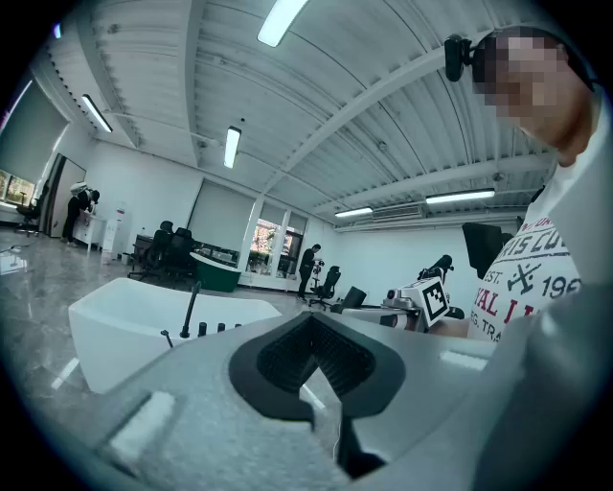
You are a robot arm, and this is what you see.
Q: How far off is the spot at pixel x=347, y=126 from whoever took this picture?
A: Around 61.7 in.
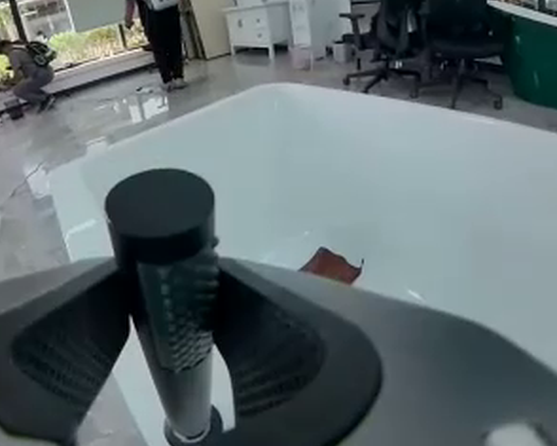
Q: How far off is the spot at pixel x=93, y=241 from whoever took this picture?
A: Around 13.9 in.
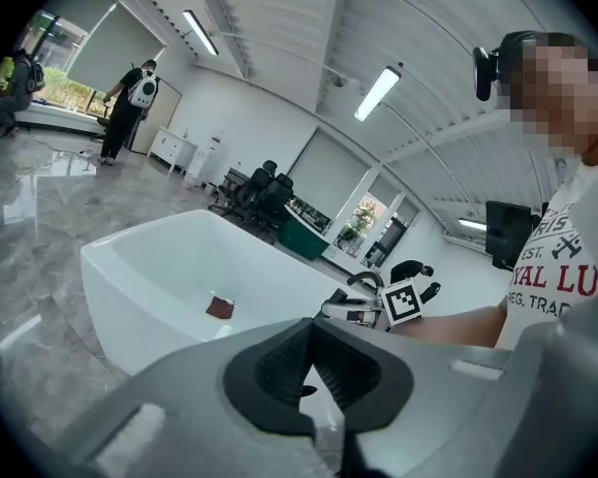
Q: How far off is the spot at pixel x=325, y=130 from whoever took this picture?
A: Around 122.0 in.
